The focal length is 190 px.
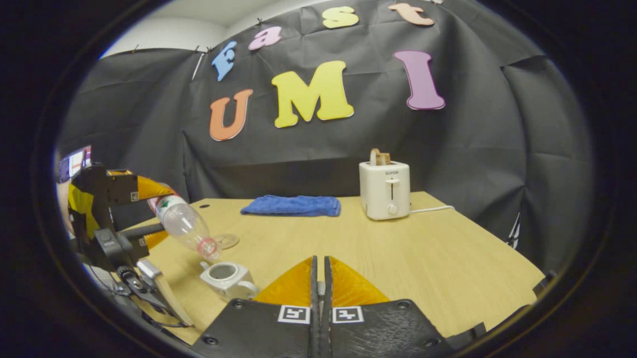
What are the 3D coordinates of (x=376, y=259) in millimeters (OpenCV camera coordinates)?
(106, 168, 288)

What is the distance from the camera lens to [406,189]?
1.437 feet

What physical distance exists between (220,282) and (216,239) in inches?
11.44

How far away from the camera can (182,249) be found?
1.075 feet

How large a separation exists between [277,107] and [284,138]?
0.591 ft

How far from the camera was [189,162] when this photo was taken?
0.938 meters

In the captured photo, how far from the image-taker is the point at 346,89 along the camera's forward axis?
63.0 cm

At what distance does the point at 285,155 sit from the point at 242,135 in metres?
0.284

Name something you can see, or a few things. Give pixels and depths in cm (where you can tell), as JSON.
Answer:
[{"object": "coaster", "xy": [226, 240], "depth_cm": 39.3}, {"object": "teapot", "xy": [227, 279], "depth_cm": 16.4}, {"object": "toaster", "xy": [385, 190], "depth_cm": 44.4}, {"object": "bottle", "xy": [187, 227]}]

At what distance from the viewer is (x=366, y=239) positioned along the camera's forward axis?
0.372m

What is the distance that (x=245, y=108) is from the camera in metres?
0.823

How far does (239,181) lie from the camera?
0.863 m

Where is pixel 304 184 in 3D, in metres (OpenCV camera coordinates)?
(-0.059, 0.025, 0.764)

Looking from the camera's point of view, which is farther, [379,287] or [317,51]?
[317,51]

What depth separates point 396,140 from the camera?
1.989 ft

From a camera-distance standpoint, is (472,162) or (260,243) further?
(472,162)

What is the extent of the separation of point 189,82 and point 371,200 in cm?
144.7

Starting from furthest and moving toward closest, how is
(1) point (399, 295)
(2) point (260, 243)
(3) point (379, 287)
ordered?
1. (2) point (260, 243)
2. (3) point (379, 287)
3. (1) point (399, 295)
